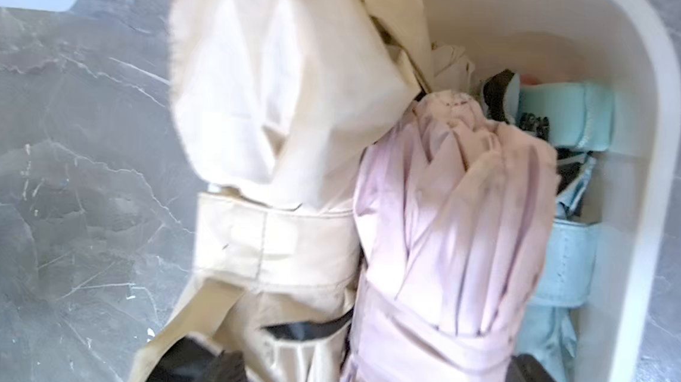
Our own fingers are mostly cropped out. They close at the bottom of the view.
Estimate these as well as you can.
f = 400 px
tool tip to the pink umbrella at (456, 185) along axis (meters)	0.04
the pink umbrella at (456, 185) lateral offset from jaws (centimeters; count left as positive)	-3
